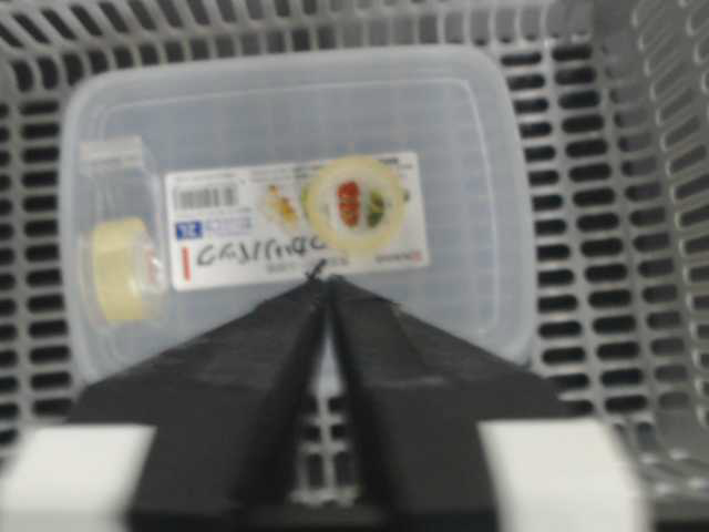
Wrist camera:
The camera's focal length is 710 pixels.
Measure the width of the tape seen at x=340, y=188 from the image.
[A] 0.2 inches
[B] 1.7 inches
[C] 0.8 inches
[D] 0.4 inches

B

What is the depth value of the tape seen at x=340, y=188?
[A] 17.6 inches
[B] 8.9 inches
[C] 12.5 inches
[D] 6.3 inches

C

